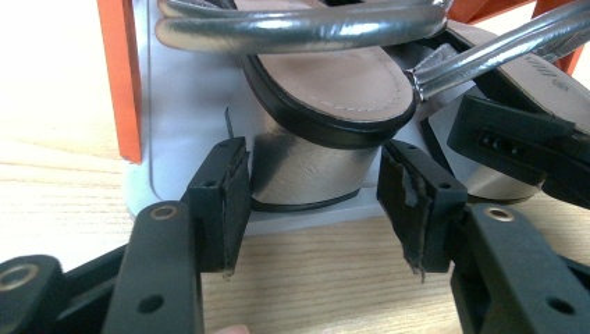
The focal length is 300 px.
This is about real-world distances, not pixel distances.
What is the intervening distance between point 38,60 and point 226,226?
13.3cm

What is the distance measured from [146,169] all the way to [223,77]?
0.061 metres

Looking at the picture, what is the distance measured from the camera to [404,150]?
0.312 ft

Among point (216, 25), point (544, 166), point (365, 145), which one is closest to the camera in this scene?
point (216, 25)

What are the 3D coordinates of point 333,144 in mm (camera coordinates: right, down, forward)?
(9, -6, 74)

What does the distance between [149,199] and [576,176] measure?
0.139 meters

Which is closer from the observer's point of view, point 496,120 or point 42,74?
point 496,120

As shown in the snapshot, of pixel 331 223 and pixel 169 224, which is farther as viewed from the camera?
pixel 331 223

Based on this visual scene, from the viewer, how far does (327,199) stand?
0.105 m

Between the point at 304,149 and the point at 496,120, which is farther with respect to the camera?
the point at 496,120

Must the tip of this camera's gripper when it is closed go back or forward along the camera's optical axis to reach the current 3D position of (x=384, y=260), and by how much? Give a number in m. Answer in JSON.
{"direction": "forward", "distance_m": 0.023}

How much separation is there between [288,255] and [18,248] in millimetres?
91

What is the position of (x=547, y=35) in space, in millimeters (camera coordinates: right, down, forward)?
(79, -41, 94)

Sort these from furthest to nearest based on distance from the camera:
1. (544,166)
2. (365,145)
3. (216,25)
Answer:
(544,166) > (365,145) > (216,25)

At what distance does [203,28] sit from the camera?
0.187 ft

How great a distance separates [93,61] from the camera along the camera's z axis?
0.145 metres

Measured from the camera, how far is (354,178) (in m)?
0.098

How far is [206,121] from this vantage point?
0.126 m

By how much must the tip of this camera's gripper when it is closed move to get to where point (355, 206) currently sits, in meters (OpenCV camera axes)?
(0.021, 0.021, 0.020)

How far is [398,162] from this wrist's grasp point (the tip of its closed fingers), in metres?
0.031

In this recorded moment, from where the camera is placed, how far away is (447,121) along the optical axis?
153mm

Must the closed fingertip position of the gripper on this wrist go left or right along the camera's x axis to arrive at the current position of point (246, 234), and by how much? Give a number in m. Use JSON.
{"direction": "left", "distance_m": 0.023}

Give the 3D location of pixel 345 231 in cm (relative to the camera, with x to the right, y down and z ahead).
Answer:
(2.2, 2.8, 13.3)

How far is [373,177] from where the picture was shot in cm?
13.7

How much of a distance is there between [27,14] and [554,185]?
0.791ft

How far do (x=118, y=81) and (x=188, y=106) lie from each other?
0.032 metres

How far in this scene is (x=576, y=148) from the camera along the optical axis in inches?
3.78
